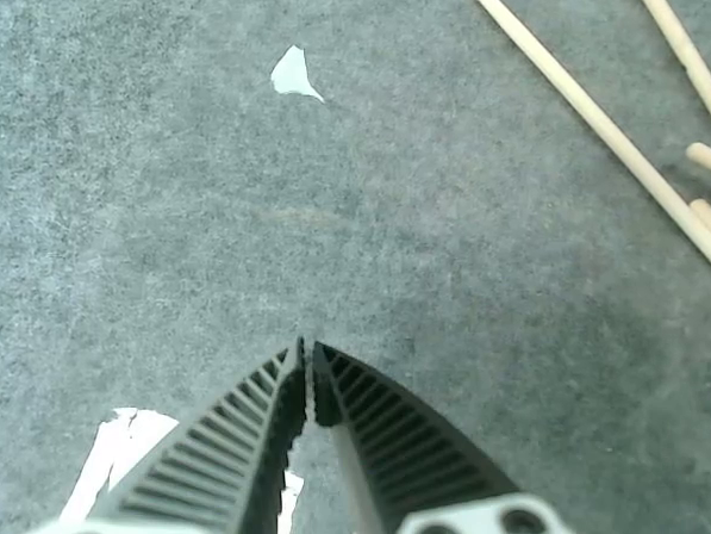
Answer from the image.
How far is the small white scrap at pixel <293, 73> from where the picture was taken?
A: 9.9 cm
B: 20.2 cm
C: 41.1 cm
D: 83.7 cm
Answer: B: 20.2 cm
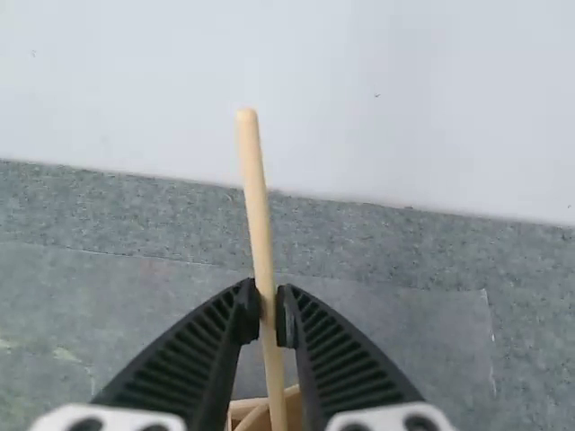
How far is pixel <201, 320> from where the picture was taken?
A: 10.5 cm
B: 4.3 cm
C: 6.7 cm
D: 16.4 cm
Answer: A: 10.5 cm
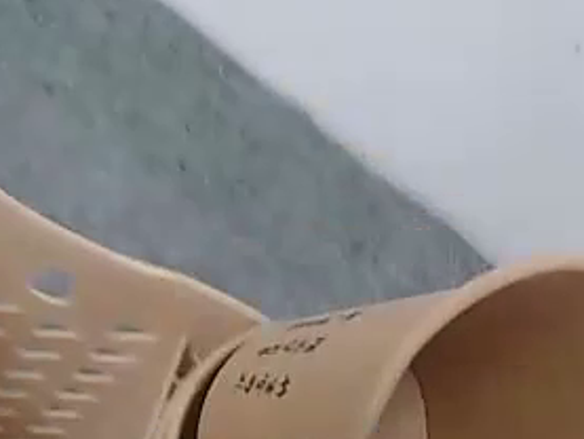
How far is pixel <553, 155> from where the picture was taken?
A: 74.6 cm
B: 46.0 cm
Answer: B: 46.0 cm
